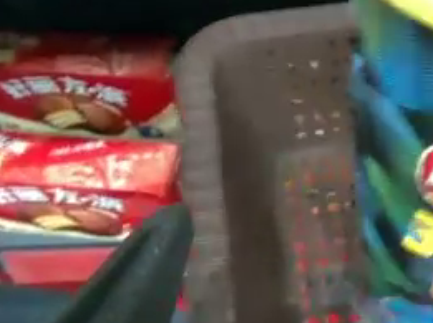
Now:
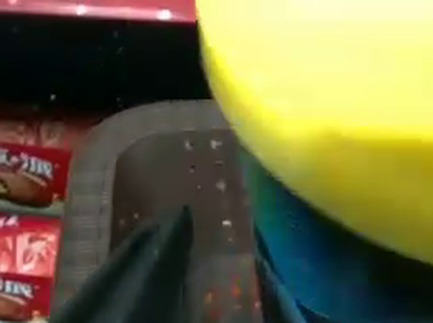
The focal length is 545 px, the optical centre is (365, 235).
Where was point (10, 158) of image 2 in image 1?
[88, 89]
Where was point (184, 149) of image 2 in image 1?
[265, 57]
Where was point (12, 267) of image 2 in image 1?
[105, 184]
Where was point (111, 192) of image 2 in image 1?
[214, 93]
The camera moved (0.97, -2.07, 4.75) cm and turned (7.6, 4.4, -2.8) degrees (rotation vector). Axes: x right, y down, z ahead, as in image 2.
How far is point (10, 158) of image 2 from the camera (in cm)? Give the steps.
Match in image 1: (88, 89)
Lens distortion: small
With the camera's turn undone = (88, 89) rotated by (-7.6, -4.4, 2.8) degrees = (48, 145)
Parallax in x = 48 - 10 = 38 px
Pixels from centre = 48 - 365 = -317 px
Depth = (focal length × move right - pixels from centre × move ahead) / parallax = (545 × 0.97 - (-317) × 4.75) / 38 = (528.65 - (-1505.75)) / 38 = 2034.4 / 38 = 53.5 cm
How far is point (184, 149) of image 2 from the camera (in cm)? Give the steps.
Match in image 1: (265, 57)
Lens distortion: small
With the camera's turn undone = (265, 57) rotated by (-7.6, -4.4, 2.8) degrees = (232, 126)
Parallax in x = 232 - 184 = 48 px
Pixels from centre = 232 - 365 = -133 px
Depth = (focal length × move right - pixels from centre × move ahead) / parallax = (545 × 0.97 - (-133) × 4.75) / 48 = (528.65 - (-631.75)) / 48 = 1160.4 / 48 = 24.2 cm
